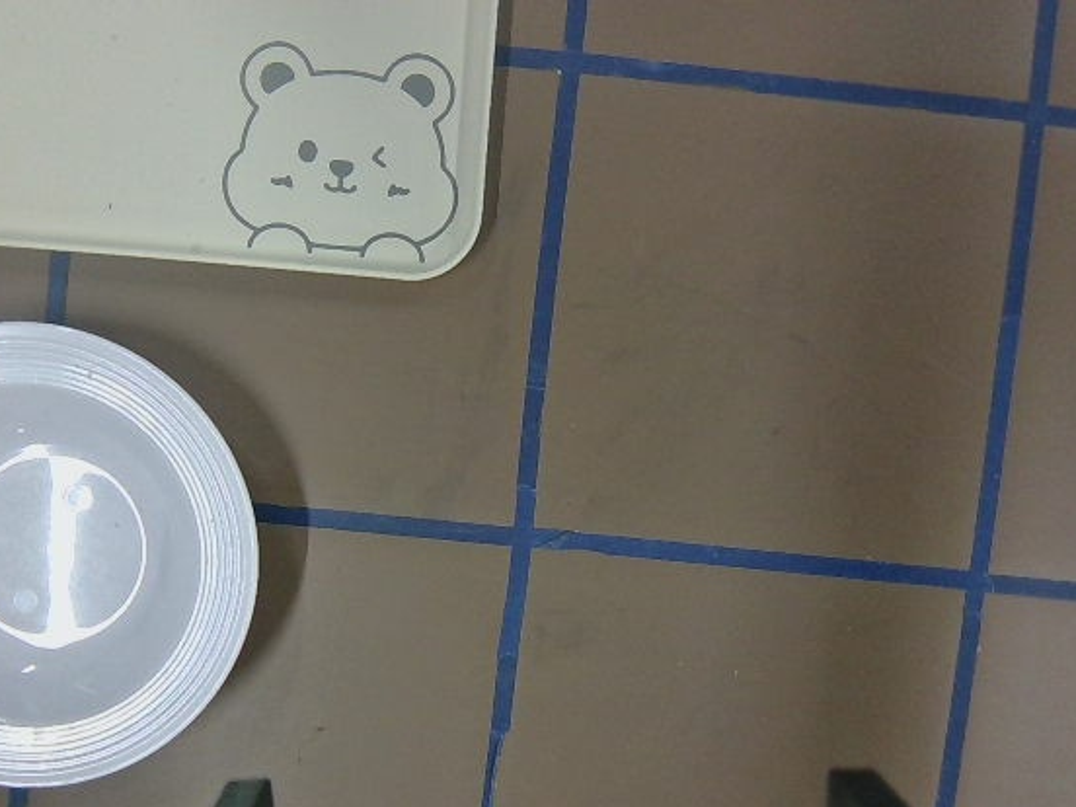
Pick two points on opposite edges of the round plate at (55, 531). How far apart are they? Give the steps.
Physical size ≈ 22.1 cm
Opposite edges: (53, 326), (53, 784)
Size in the image = 784 - 326 = 458 px
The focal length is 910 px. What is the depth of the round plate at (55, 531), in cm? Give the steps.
Distance from the camera = focal length × physical size / size in the image = 910 × 22.1 / 458 = 43.9 cm
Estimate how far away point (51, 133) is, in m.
0.446
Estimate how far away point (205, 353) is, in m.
0.457
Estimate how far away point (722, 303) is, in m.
0.459
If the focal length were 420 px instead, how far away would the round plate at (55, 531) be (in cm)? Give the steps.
Distance from the camera = focal length × physical size / size in the image = 420 × 22.1 / 458 = 20.3 cm
